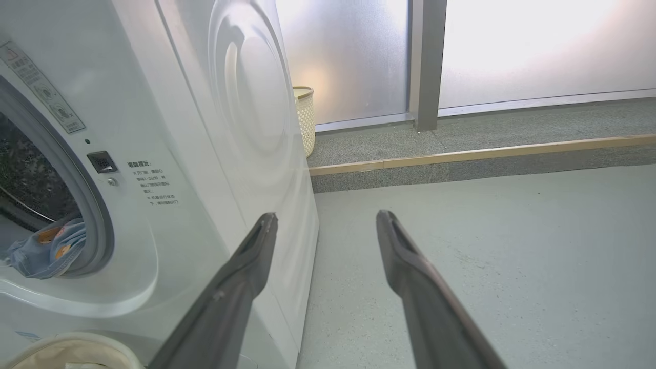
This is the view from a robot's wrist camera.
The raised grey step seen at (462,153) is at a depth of 90.0 centimeters.
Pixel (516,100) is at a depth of 112.9 centimeters.
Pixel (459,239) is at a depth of 71.9 centimeters.
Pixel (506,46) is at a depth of 101.4 centimeters.
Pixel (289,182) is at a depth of 52.7 centimeters.
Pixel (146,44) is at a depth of 18.2 centimeters.
